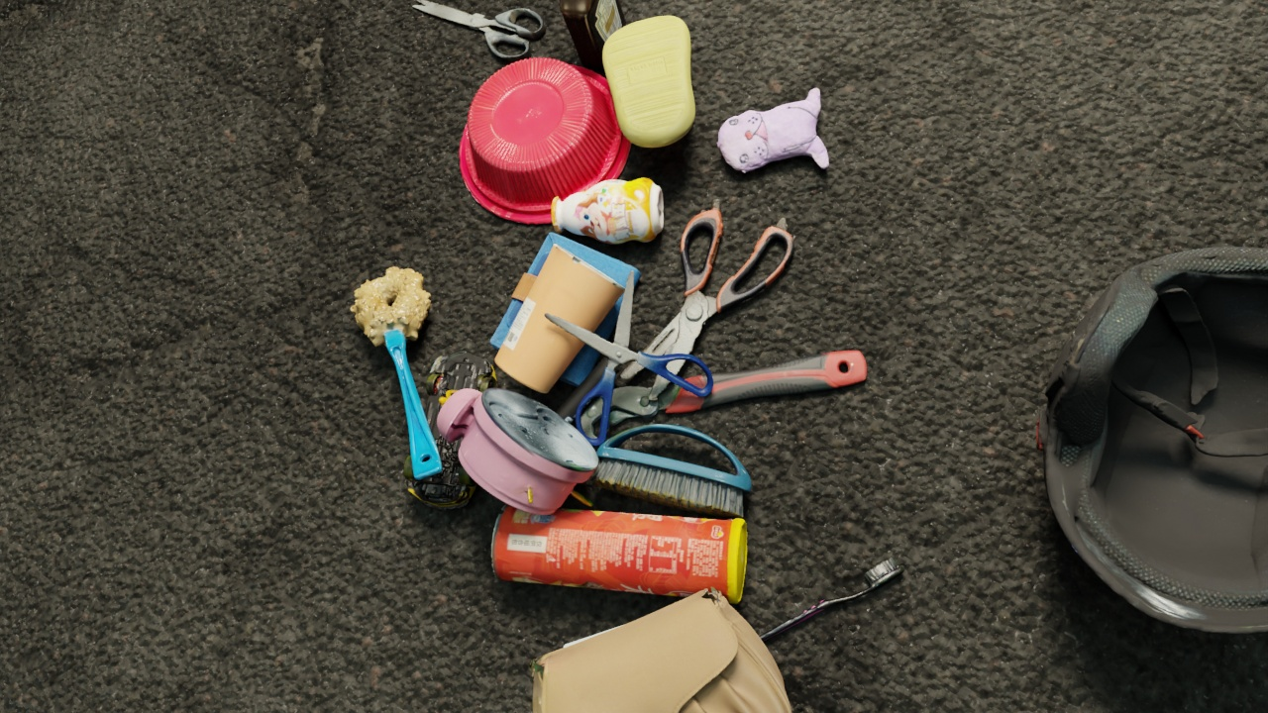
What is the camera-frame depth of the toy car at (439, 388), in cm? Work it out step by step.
Opposite edges: (462, 351), (434, 507)
Actual size across the line of sight ≈ 15.3 cm
Size in the image = √((462 − 434)² + (507 − 351)²) = 158 px
Focal length ≈ 910 px
Distance = focal length × actual size / size in the image = 910 × 15.3 / 158 = 88.1 cm
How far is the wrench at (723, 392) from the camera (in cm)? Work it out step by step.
Opposite edges: (583, 414), (867, 362)
Actual size across the line of sight ≈ 26.9 cm
Size in the image = √((867 − 583)² + (414 − 362)²) = 289 px
Distance = focal length × actual size / size in the image = 910 × 26.9 / 289 = 84.7 cm
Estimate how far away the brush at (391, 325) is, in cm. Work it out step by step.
Opposite edges: (369, 279), (440, 472)
Actual size across the line of sight ≈ 19.8 cm
Size in the image = √((440 − 369)² + (472 − 279)²) = 206 px
Distance = focal length × actual size / size in the image = 910 × 19.8 / 206 = 87.5 cm
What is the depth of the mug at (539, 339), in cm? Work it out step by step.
Opposite edges: (589, 262), (506, 375)
Actual size across the line of sight ≈ 12.9 cm
Size in the image = √((589 − 506)² + (375 − 262)²) = 140 px
Distance = focal length × actual size / size in the image = 910 × 12.9 / 140 = 83.8 cm
